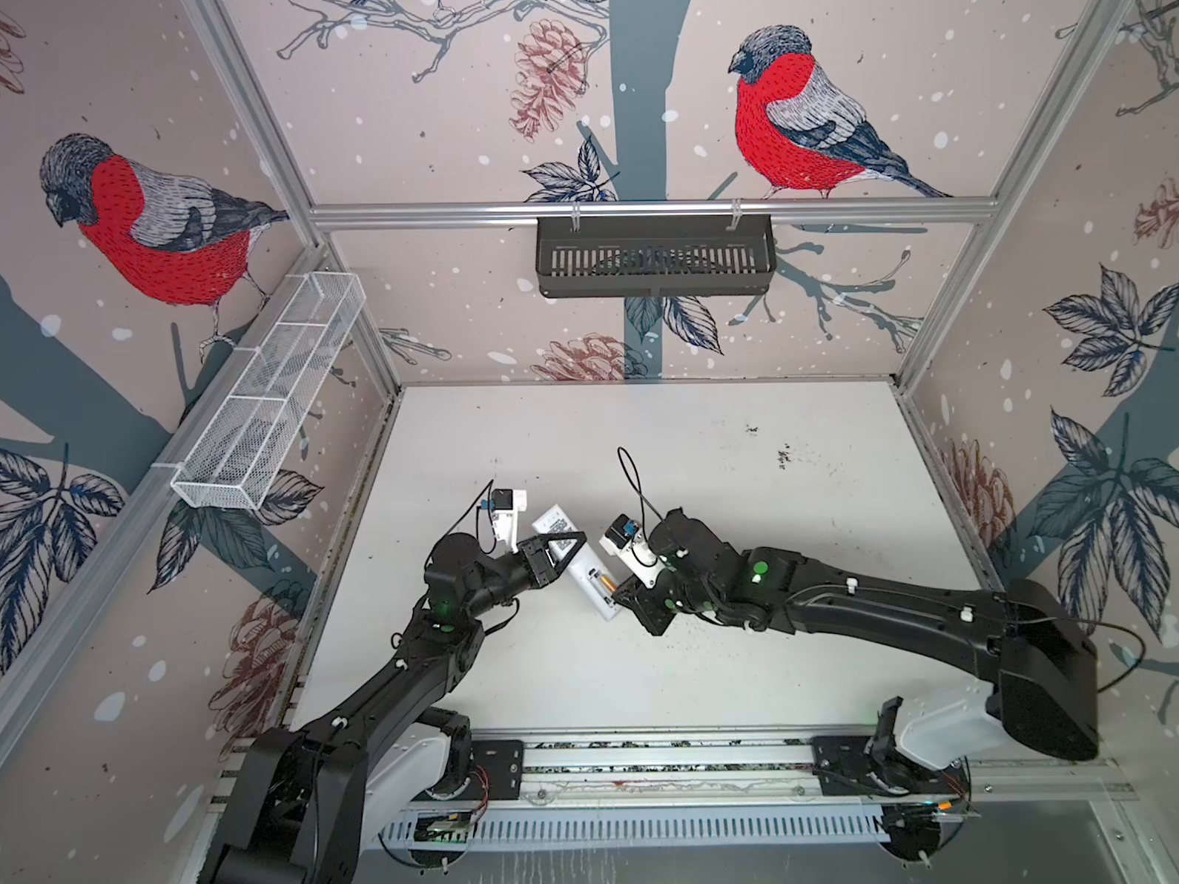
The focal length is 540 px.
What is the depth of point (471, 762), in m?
0.743
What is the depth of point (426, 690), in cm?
57.8
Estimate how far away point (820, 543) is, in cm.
98.1
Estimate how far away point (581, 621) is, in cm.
88.8
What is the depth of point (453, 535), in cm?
67.3
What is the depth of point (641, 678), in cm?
83.2
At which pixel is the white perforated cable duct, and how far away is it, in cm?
(648, 822), 71.2 cm
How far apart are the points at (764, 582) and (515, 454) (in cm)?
67.3
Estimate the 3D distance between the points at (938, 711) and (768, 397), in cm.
74.9
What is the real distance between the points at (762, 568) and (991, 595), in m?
0.203
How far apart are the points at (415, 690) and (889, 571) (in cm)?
78.3
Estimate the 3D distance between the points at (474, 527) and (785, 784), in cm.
55.7
